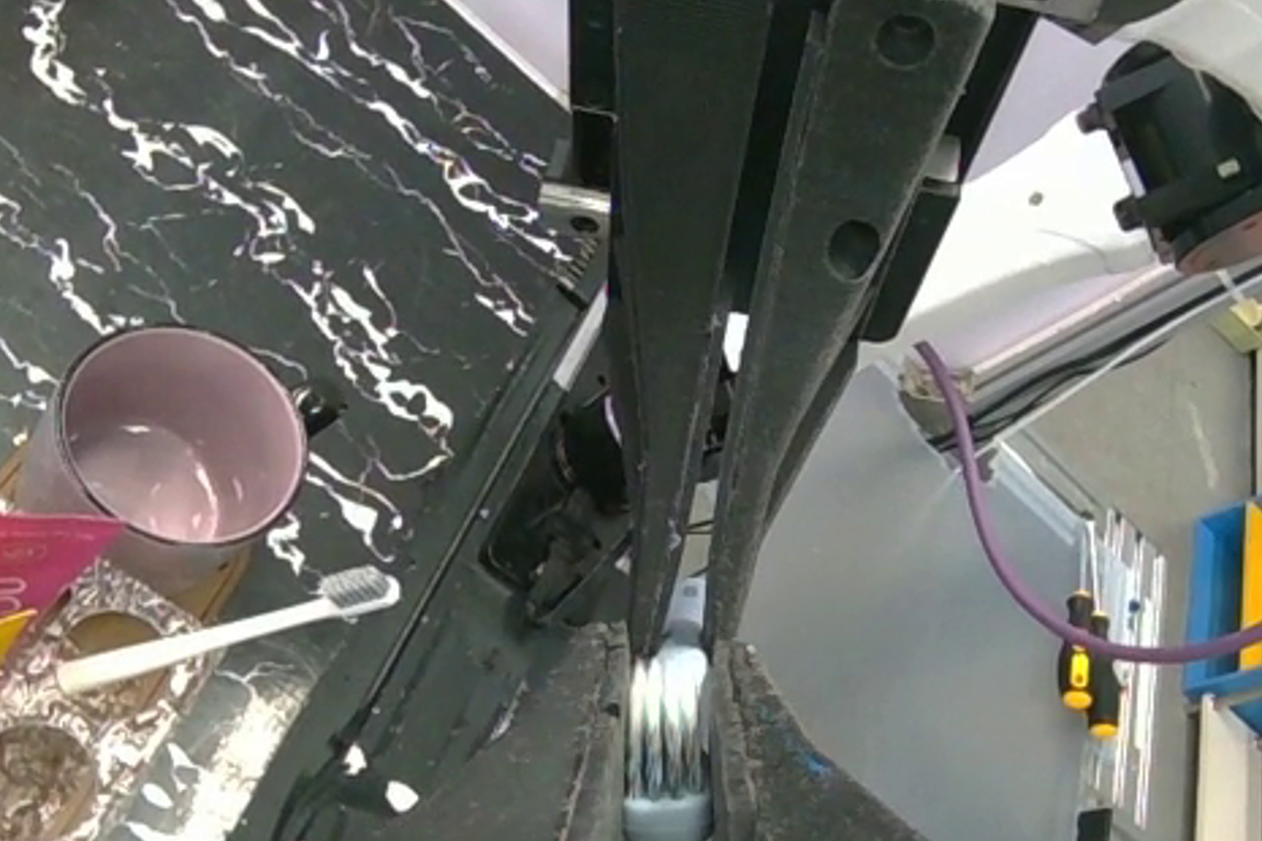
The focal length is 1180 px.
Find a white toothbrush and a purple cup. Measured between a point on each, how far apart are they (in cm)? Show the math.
White toothbrush: pixel (359, 590), depth ≈ 37.7 cm
Purple cup: pixel (169, 440), depth ≈ 49.6 cm
Gap in the image plane ≈ 12.7 cm
Depth gap = 49.6 - 37.7 = 11.9 cm
Total distance = √(gap in the image plane² + depth gap²) = √(12.7² + 11.9²) = 17.4 cm
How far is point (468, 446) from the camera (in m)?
0.642
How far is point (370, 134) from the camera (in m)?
0.676
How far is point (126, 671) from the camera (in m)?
0.388
